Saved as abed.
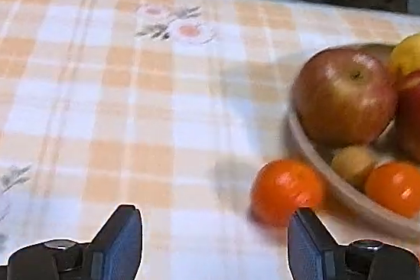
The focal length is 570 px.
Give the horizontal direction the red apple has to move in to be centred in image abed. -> left
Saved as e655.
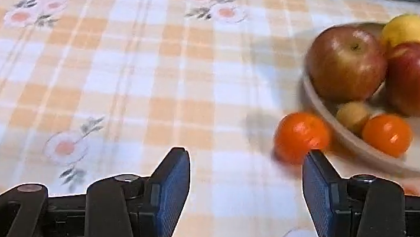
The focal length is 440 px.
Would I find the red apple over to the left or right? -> right
